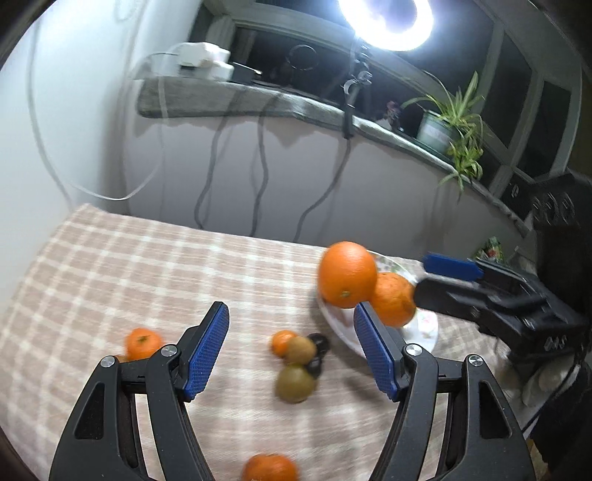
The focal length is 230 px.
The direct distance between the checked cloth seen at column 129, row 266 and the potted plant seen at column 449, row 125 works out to 0.729m.
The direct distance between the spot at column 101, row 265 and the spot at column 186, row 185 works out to 0.288m.
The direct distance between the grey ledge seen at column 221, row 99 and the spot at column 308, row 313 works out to 0.380m.
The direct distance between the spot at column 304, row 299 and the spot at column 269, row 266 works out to 0.063m.
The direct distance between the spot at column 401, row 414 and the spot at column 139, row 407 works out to 0.191m.
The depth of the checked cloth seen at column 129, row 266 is 0.218m.
